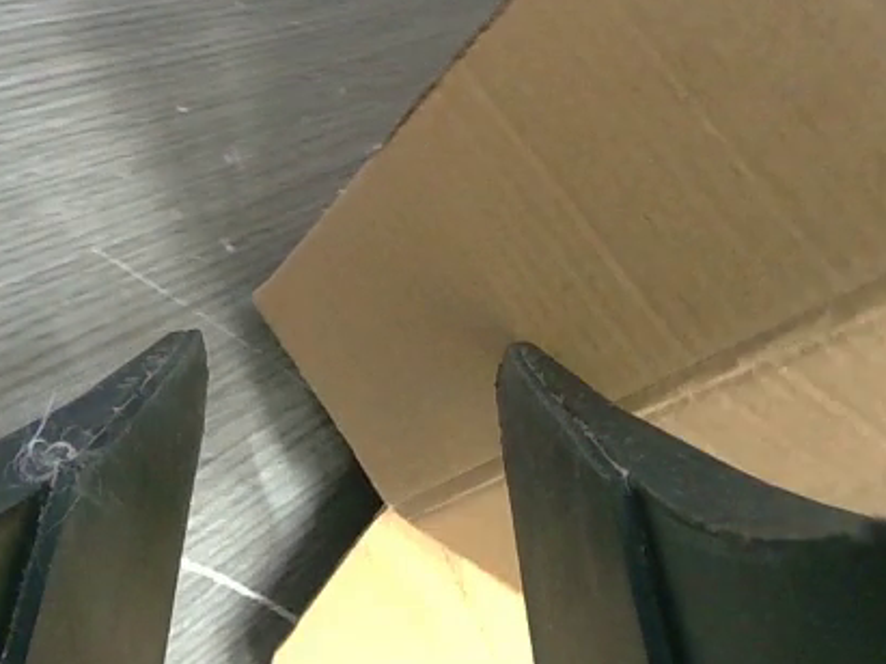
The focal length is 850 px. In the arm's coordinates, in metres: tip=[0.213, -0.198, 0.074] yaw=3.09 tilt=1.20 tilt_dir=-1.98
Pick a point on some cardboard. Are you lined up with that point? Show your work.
Cardboard: at (731, 169)
Spot straight below the gripper: (159, 357)
Gap right in the image ~ 0.008 m
Gap up in the image ~ 0.020 m
Image right, in the arm's axes = (cos(yaw), sin(yaw)) = (cos(3.09), sin(3.09)) = (-0.999, 0.052)
Image up, in the arm's axes = (-sin(yaw), cos(yaw)) = (-0.052, -0.999)
Move = gap right * image right + gap up * image up = 0.008 * (-0.999, 0.052) + 0.020 * (-0.052, -0.999) = (-0.009, -0.020) m
New position = tip + move = (0.213, -0.198) + (-0.009, -0.020) = (0.204, -0.218) m
Distance to move = sqrt((-0.009)**2 + (-0.020)**2) = 0.022 m
Lined up (within 0.02 m)? 0.022 >= 0.02, so no
